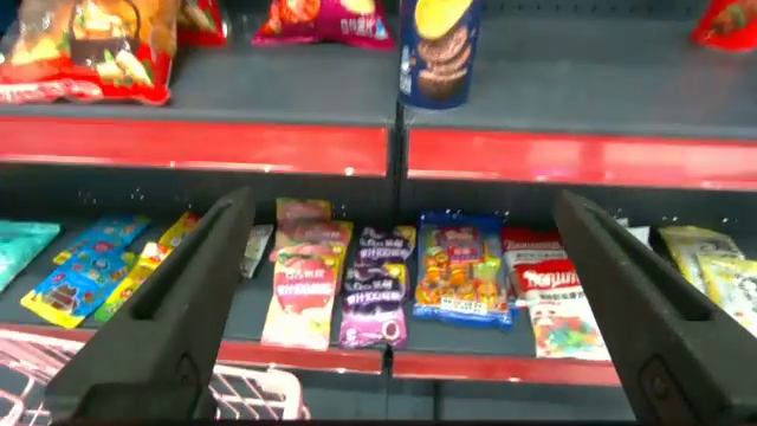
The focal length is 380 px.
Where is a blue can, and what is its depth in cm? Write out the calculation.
Position in the image: (438, 49)
Endpoints: (400, 54), (475, 55)
Span in the image = √((475 - 400)² + (55 - 54)²) = 75 px
True span ≈ 6.2 cm
Distance = focal length × true span / span in the image = 380 × 6.2 / 75 = 31.4 cm
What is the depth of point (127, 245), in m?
0.758
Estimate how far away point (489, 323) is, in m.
0.630
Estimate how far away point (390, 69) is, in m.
0.407
